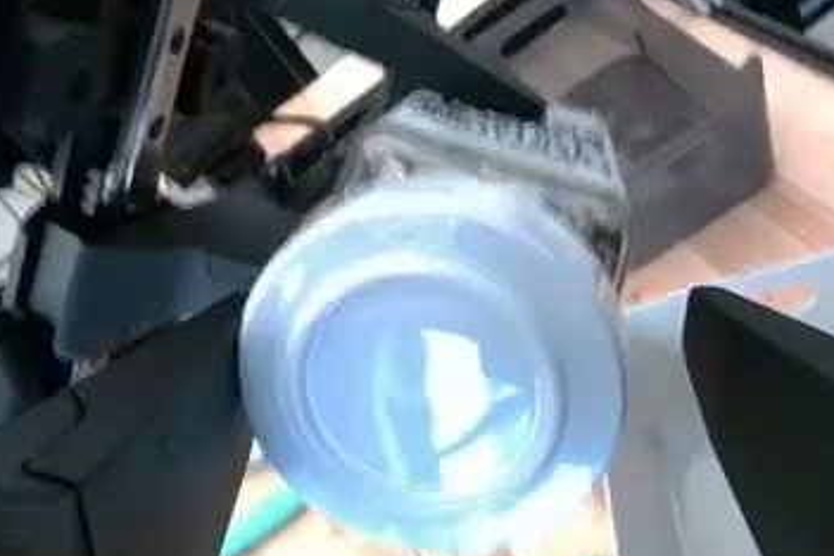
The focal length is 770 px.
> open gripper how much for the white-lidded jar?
Around 4.4 centimetres, I'd say.
